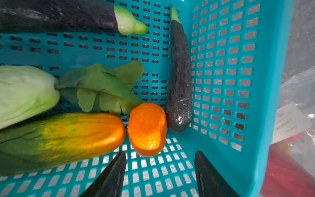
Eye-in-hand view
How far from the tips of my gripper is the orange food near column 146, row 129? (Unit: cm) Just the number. 3.0
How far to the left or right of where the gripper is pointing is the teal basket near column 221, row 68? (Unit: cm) 7.4 to the right
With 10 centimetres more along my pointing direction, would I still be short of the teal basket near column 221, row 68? No.
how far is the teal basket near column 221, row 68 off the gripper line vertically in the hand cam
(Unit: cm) 5.6 up
